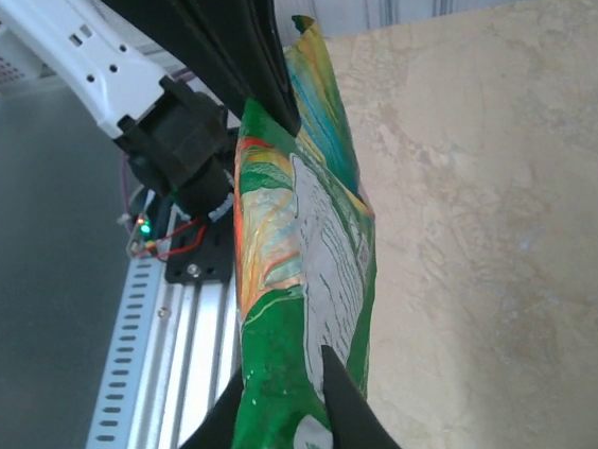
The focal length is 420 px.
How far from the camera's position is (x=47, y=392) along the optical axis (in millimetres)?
396

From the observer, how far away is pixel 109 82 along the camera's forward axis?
0.308m

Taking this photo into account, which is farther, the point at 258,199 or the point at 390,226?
the point at 390,226

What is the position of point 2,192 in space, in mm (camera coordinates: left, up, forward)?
(411, 44, 565)

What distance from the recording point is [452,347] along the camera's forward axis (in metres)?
0.335

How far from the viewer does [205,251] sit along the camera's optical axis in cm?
42.4

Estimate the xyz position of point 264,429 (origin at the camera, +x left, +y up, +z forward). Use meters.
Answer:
(0.005, -0.030, 0.061)

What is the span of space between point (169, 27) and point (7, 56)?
2.452 ft

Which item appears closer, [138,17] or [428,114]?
[138,17]

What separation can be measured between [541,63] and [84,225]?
55.7 centimetres

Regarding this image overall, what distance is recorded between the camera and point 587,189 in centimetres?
37.6

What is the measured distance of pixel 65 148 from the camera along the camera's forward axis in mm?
584

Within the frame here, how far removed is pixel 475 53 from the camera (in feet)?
1.612

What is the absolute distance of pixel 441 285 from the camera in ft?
1.189

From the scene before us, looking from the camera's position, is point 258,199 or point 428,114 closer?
point 258,199

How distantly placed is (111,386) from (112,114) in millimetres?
248

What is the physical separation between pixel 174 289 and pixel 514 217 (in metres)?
0.332

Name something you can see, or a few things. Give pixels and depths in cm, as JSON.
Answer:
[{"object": "packet", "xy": [292, 292], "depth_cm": 7.7}]
